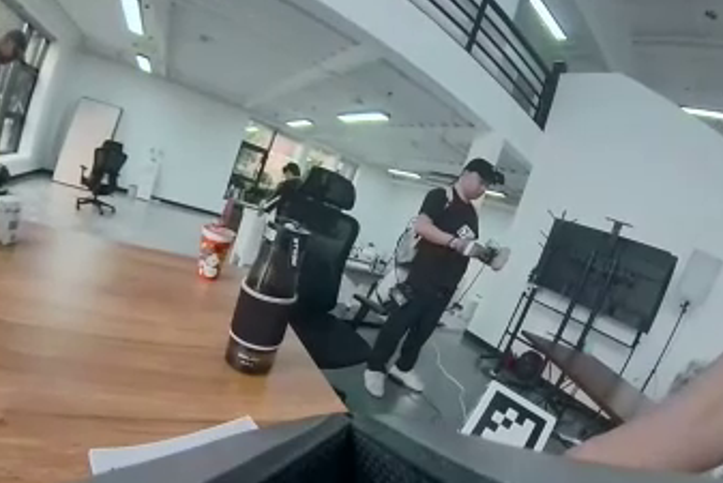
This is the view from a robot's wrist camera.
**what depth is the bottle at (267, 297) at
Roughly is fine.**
roughly 48 centimeters

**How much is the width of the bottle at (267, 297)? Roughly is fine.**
roughly 8 centimeters

